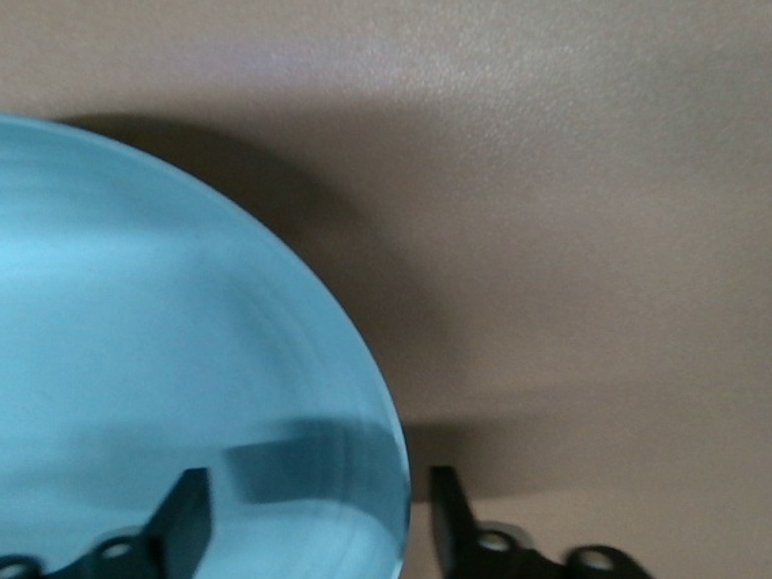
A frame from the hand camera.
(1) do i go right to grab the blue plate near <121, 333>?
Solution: no
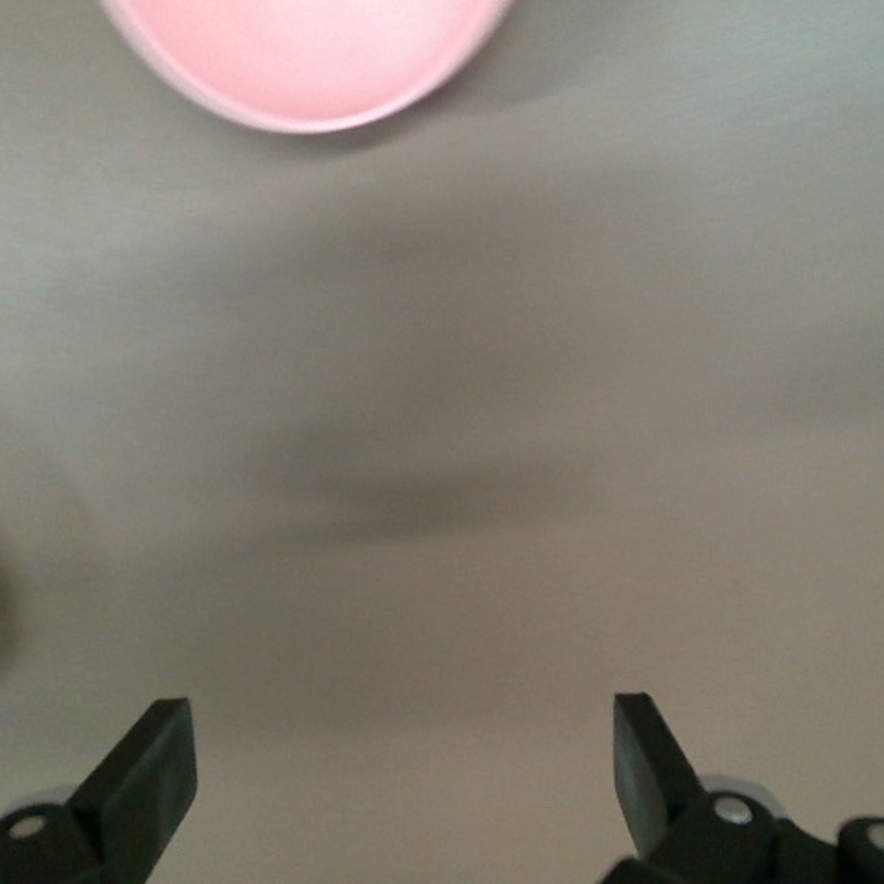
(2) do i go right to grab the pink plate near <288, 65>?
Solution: no
